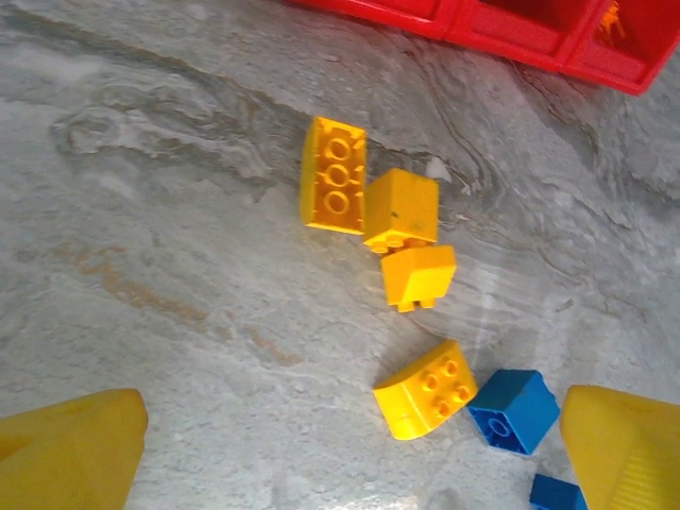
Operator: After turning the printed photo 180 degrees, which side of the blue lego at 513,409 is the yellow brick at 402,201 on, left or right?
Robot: right
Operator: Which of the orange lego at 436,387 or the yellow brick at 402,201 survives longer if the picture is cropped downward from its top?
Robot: the orange lego
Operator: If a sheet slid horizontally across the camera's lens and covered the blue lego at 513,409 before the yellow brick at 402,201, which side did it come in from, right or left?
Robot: right
